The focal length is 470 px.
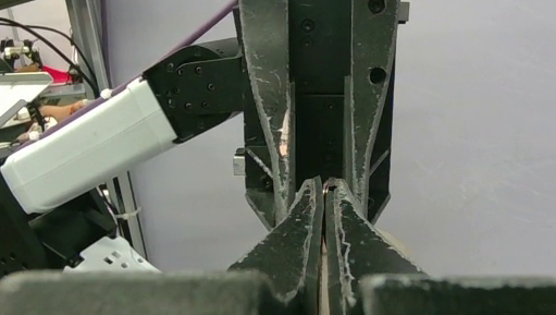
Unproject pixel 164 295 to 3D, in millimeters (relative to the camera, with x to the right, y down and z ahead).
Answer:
(-8, 10, 35)

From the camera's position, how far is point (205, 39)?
2.076 ft

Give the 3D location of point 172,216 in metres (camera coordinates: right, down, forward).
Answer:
(-0.157, 0.088, 0.740)

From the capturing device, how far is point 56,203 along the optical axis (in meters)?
0.417

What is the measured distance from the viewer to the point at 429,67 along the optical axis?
0.626 metres

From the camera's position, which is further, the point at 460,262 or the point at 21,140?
the point at 460,262

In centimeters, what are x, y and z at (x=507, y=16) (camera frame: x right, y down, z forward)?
(30.8, -18.8, 59.1)

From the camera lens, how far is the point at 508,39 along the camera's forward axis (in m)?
0.600

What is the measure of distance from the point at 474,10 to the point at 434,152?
0.203m

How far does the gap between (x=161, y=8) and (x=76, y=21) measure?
11.1cm

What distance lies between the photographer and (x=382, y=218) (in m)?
0.706

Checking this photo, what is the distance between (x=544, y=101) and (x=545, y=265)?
0.847 ft

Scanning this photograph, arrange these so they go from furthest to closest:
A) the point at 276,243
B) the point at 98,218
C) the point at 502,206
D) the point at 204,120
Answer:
1. the point at 502,206
2. the point at 98,218
3. the point at 204,120
4. the point at 276,243

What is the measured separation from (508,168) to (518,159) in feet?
0.061

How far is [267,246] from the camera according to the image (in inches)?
3.65

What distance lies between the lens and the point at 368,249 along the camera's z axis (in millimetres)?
89

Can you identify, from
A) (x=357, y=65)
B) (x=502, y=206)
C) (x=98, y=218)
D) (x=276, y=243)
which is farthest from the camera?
(x=502, y=206)

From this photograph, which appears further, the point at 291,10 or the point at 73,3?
the point at 73,3

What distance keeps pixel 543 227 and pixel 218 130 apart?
1.664 feet

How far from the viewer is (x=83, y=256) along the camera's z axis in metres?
0.442

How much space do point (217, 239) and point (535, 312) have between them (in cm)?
73.0

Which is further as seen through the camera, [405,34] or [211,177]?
[211,177]

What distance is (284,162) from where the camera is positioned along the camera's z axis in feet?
0.585
